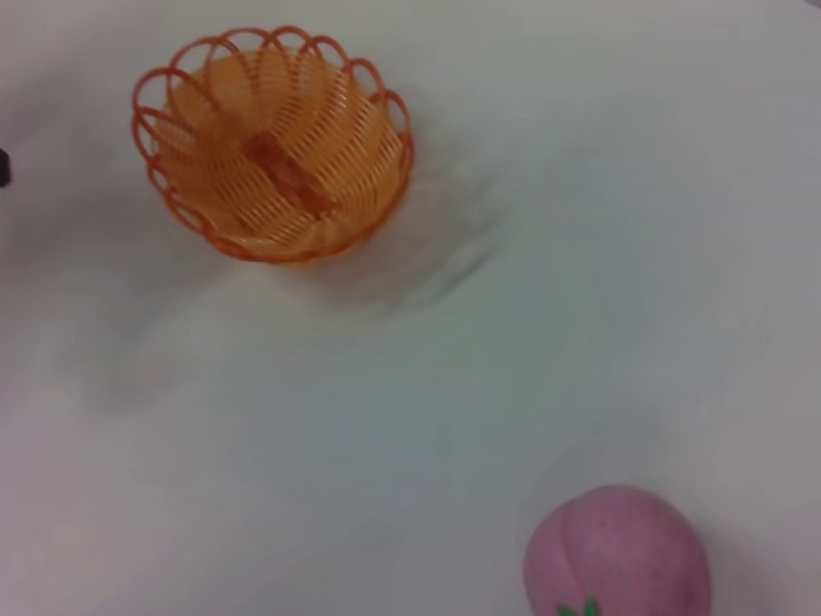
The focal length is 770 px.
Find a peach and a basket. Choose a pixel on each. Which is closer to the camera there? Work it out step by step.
Peach: at (616, 556), depth ≈ 25.9 cm
Basket: at (272, 143), depth ≈ 44.8 cm
Depths: 25.9 < 44.8
Answer: peach
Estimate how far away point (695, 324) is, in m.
0.350
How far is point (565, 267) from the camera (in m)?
0.378
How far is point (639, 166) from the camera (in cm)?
40.0
